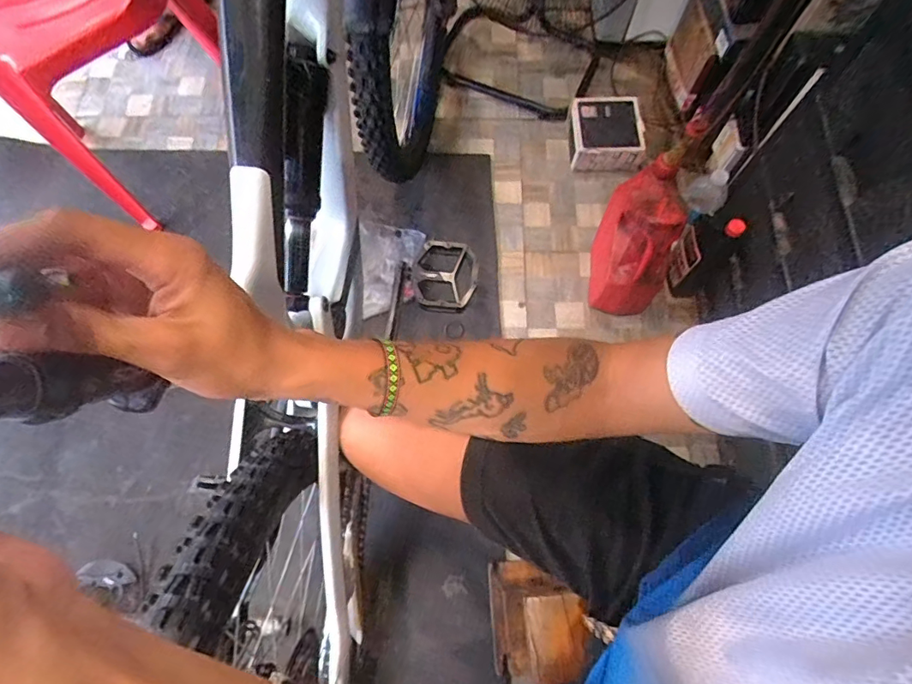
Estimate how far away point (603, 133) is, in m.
1.261
